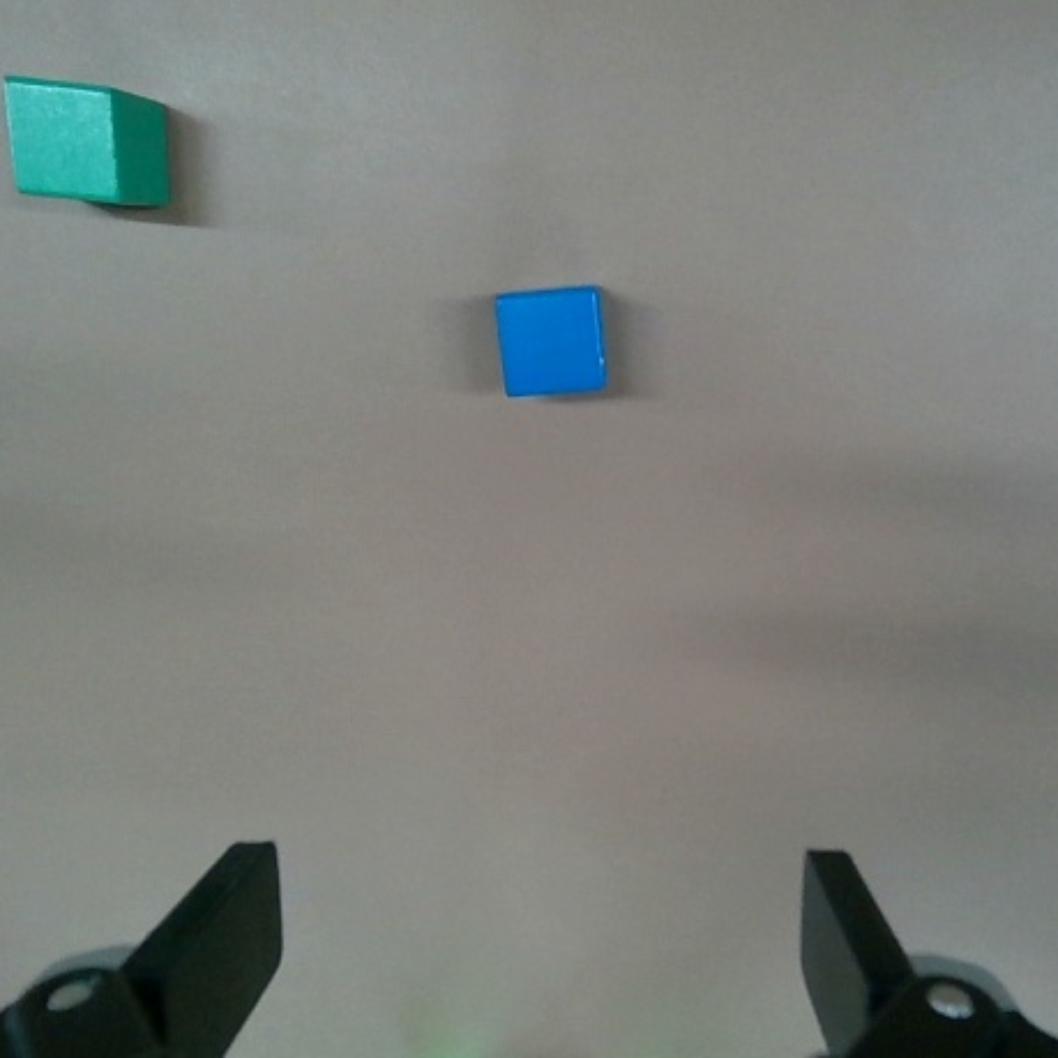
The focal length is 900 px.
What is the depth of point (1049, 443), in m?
0.493
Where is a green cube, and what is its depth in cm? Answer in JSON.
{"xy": [86, 144], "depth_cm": 40.3}
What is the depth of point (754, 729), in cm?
55.1
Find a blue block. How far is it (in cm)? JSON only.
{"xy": [552, 342], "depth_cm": 43.4}
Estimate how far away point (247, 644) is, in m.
0.536
